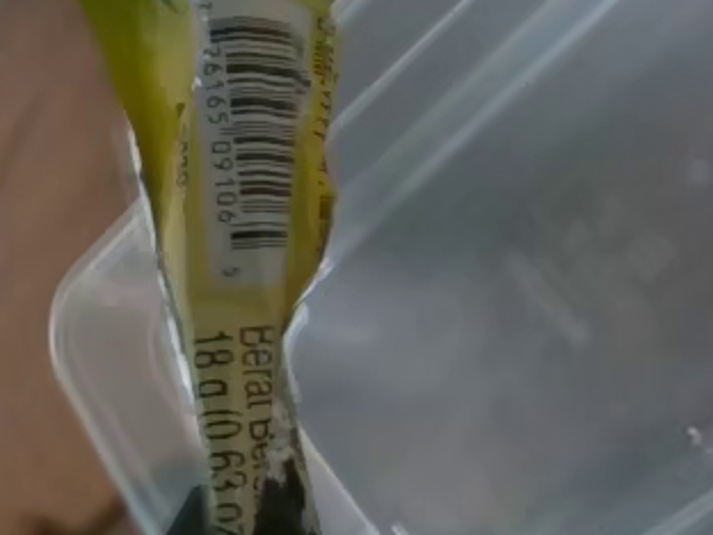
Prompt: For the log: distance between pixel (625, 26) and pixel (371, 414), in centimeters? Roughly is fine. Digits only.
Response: 15

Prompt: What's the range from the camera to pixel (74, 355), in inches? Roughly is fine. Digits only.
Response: 7

